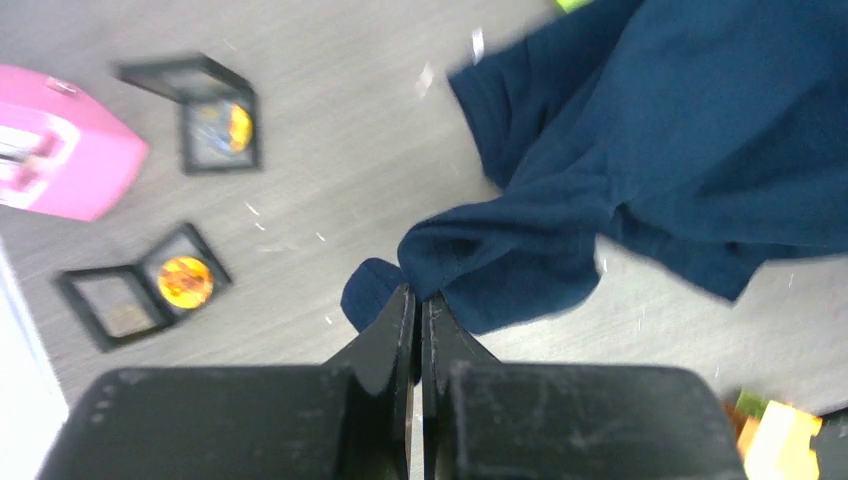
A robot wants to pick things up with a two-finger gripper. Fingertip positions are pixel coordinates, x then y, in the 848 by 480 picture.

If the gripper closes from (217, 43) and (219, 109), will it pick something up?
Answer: Yes

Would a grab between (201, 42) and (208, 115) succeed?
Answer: Yes

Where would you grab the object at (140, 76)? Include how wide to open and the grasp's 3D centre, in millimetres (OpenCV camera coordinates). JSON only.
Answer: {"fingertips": [[148, 109], [164, 56]], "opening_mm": 43, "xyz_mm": [-208, -123, 333]}

